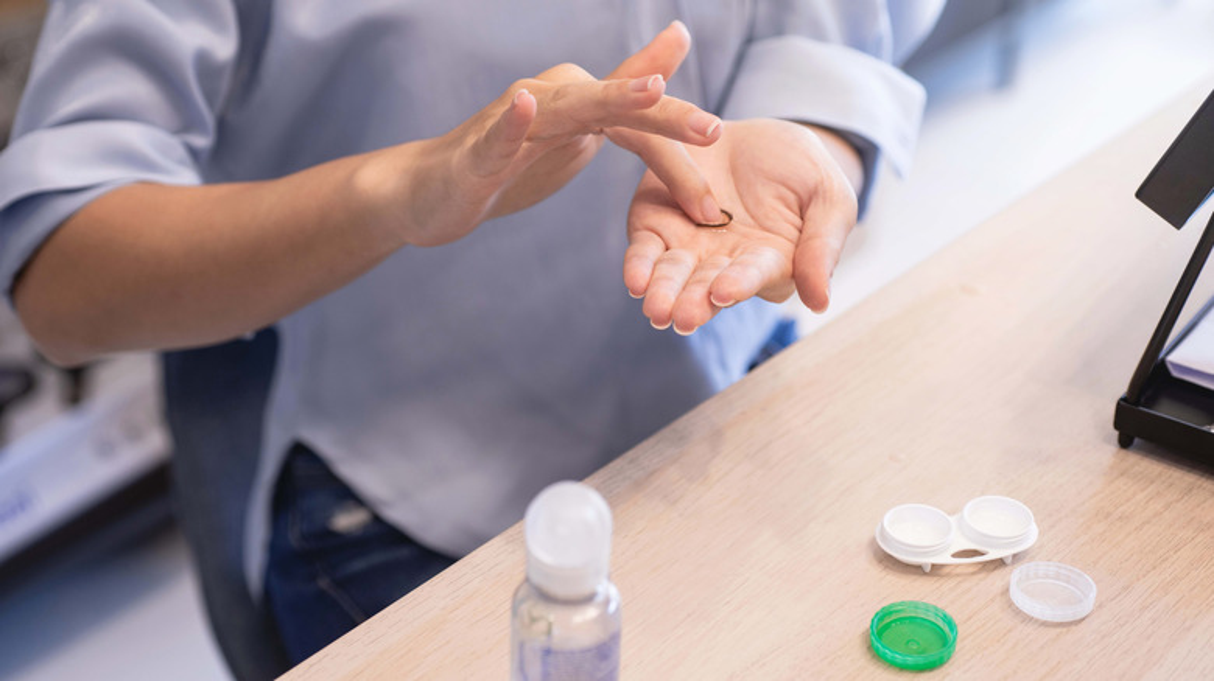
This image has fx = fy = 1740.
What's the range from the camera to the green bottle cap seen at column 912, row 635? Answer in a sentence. From the viewpoint of this photo, the green bottle cap seen at column 912, row 635 is 658 millimeters away.
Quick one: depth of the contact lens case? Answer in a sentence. From the viewpoint of this photo, the contact lens case is 697 millimeters away.
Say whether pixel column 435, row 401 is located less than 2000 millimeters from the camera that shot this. Yes.
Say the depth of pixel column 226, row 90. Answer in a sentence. The image puts pixel column 226, row 90 at a depth of 853 millimeters.
